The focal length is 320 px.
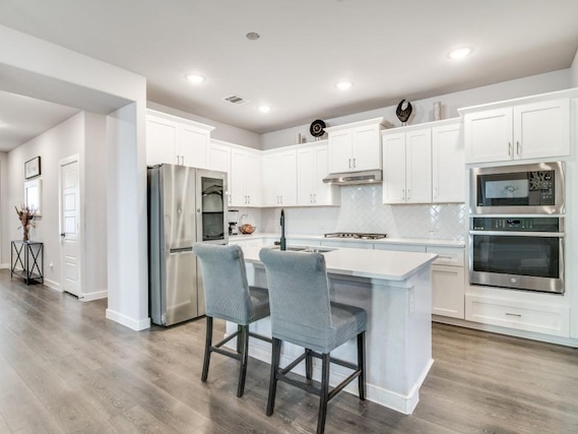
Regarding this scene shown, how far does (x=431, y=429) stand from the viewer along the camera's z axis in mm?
1866

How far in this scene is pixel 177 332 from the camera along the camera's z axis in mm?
3433

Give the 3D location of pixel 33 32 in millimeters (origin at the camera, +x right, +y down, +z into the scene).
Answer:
(-2104, -1519, 2627)

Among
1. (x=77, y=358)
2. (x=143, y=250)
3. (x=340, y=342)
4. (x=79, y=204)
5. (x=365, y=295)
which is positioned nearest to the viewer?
(x=340, y=342)

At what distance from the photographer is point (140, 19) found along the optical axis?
98.5 inches

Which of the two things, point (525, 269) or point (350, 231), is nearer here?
point (525, 269)

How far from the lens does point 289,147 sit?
5.27 meters

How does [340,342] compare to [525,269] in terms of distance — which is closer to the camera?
[340,342]

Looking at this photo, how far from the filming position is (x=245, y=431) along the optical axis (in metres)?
1.86

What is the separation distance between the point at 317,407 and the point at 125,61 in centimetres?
347

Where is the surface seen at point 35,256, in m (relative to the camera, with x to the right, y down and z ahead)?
(-4.89, 0.76, 6.16)

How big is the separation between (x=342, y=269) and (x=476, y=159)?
2376 millimetres

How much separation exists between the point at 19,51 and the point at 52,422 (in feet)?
9.19

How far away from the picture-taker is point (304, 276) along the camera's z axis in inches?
70.9

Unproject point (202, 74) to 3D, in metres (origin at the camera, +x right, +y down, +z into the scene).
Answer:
(-0.94, -1.54, 3.49)

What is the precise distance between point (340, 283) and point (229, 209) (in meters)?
3.47

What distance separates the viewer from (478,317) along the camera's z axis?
3.39 metres

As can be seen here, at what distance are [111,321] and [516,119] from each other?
16.2ft

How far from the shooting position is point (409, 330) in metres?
2.07

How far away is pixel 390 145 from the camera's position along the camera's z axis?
4.24m

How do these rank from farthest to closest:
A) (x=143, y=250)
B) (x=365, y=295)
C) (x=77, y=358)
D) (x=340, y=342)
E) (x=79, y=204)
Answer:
1. (x=79, y=204)
2. (x=143, y=250)
3. (x=77, y=358)
4. (x=365, y=295)
5. (x=340, y=342)

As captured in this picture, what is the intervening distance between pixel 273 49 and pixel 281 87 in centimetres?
91

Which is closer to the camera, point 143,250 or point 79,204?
point 143,250
